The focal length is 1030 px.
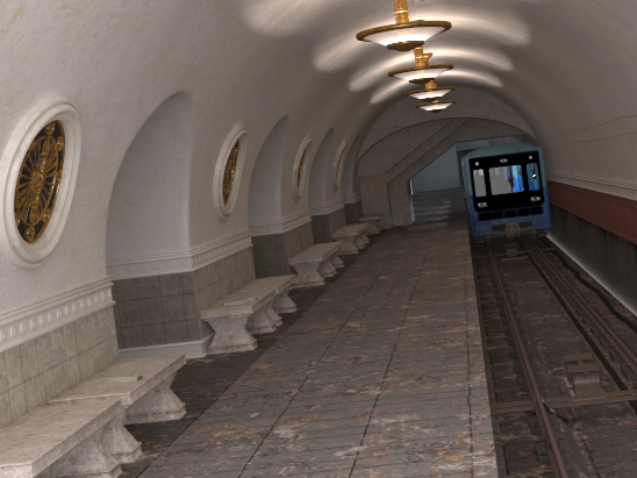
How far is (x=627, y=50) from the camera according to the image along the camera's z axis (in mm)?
10836

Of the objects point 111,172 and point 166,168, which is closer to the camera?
point 111,172

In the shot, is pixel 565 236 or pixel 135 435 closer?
pixel 135 435

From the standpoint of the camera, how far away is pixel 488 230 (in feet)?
91.8

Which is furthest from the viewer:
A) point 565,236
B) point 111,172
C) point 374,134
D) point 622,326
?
point 374,134

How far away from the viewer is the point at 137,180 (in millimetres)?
11676

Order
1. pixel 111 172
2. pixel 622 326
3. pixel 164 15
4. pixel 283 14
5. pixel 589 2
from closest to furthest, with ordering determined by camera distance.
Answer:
pixel 164 15 → pixel 111 172 → pixel 589 2 → pixel 283 14 → pixel 622 326

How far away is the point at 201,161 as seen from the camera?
12.0 meters

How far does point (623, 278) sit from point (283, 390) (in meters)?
9.85

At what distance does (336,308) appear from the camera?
14.5 m

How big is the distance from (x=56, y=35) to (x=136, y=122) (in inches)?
97.5

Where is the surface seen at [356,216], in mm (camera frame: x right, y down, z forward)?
(1093, -640, 29629)

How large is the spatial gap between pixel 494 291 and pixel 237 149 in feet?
30.9

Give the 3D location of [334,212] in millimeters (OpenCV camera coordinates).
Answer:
(384, -648, 24817)

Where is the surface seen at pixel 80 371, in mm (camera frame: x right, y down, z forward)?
(-1848, 1026, 8290)

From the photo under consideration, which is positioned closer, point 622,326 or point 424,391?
point 424,391

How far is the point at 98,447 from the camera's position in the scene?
721 cm

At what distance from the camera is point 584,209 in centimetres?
2122

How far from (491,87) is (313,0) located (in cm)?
1622

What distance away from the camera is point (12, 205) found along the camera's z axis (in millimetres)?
6897

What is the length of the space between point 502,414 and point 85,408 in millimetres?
5784

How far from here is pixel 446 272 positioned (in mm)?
17263

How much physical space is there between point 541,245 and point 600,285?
10.4 m
